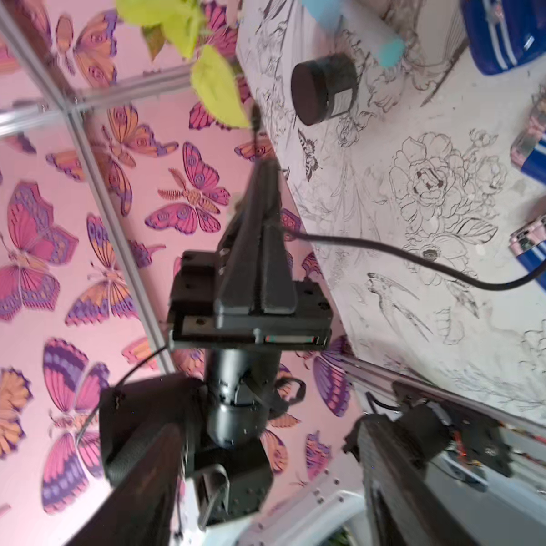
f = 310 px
The width across the black jar at (323, 78) works out to 83 mm.
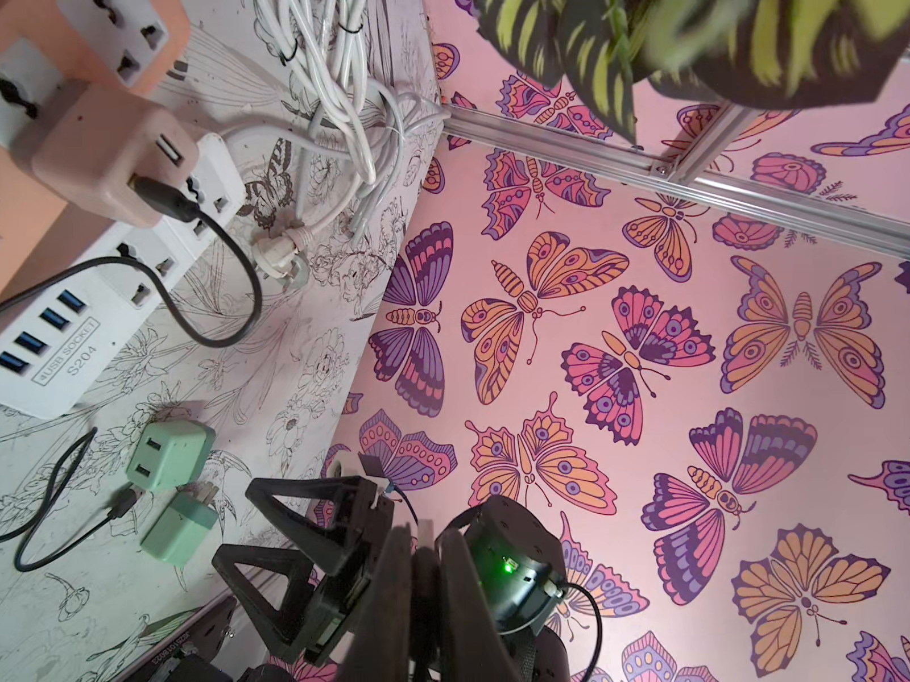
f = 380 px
The width across the green adapter at (174, 444) works out to 47 mm.
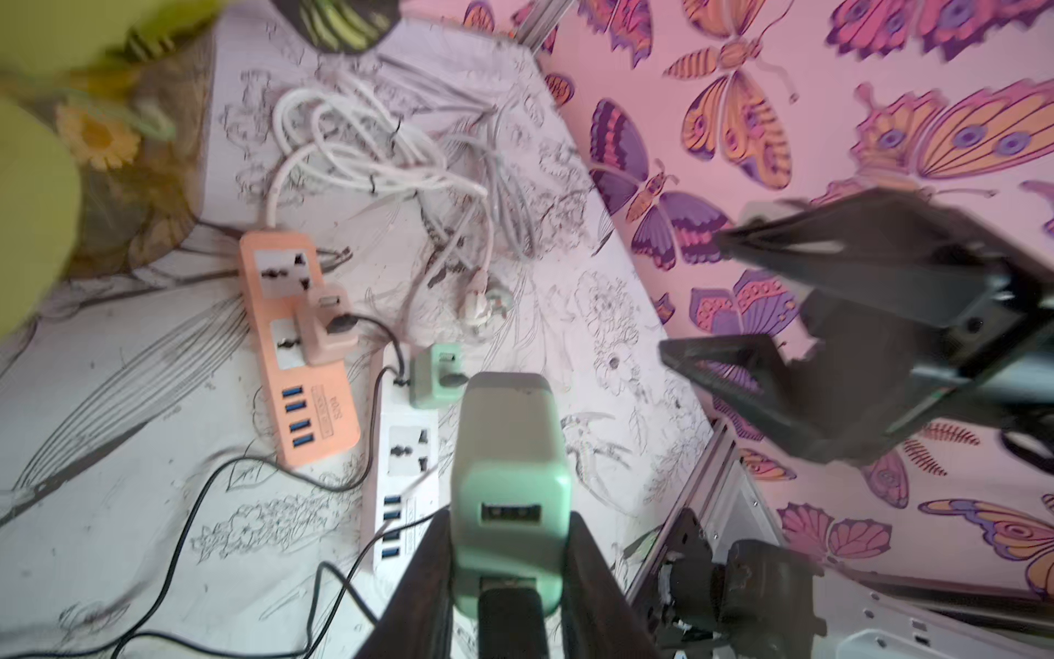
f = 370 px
The width across the mint-green charging adapter at (510, 476) works out to 24 mm.
